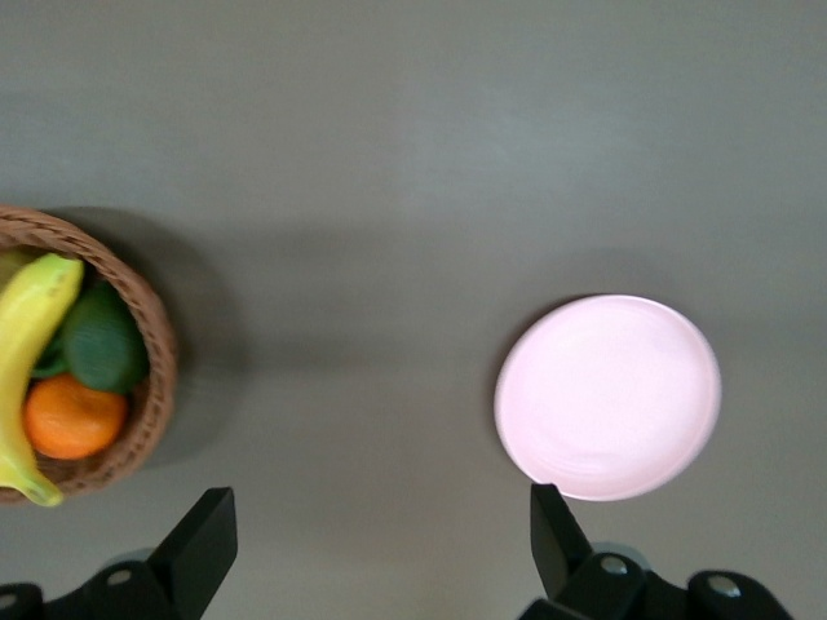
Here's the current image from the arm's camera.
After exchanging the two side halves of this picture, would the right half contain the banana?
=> yes
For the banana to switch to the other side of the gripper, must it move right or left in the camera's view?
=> right
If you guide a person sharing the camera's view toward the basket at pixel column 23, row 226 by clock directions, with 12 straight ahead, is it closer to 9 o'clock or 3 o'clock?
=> 9 o'clock
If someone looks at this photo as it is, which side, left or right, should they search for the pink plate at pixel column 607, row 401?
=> right
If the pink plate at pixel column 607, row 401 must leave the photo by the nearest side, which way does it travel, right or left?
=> right
